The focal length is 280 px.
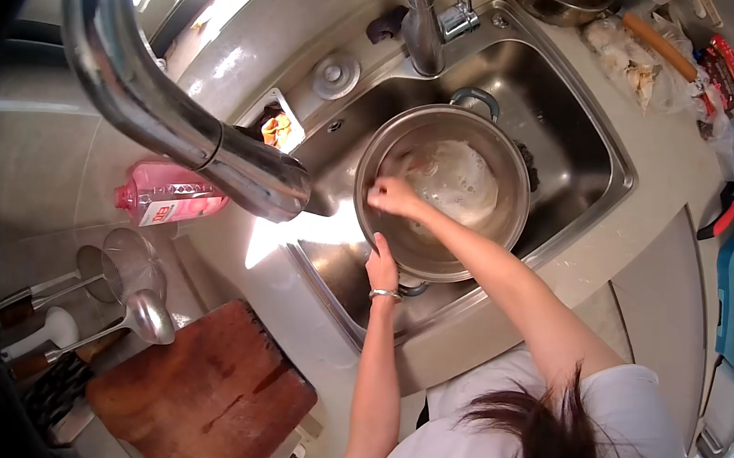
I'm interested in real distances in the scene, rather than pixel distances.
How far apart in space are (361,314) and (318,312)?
87 millimetres

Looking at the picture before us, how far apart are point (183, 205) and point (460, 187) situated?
546mm

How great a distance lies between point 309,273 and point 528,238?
43.6cm

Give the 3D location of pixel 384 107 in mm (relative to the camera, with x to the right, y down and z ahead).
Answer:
(32, -245, 531)

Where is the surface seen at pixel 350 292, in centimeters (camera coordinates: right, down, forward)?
(-3.5, 12.5, 54.8)

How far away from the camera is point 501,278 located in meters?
0.305

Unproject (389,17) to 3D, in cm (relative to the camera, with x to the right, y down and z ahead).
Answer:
(2.7, -34.8, 36.8)

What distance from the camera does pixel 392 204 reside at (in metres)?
0.466

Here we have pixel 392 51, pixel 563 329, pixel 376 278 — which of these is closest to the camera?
pixel 563 329

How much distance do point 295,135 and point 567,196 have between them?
549 millimetres

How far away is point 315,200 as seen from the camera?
0.644 metres

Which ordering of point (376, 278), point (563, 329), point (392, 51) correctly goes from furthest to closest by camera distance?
point (376, 278) → point (392, 51) → point (563, 329)

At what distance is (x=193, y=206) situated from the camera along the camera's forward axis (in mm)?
434

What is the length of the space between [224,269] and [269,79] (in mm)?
392

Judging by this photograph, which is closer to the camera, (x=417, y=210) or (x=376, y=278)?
(x=417, y=210)

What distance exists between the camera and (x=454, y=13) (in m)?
0.288

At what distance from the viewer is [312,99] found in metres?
0.436

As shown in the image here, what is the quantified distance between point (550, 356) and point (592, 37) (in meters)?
0.473

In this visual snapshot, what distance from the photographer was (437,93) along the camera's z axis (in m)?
0.486

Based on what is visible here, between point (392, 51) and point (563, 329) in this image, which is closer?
point (563, 329)

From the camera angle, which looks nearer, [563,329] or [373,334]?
[563,329]

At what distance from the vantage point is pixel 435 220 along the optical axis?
1.324 feet

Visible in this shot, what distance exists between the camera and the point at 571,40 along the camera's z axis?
295 mm
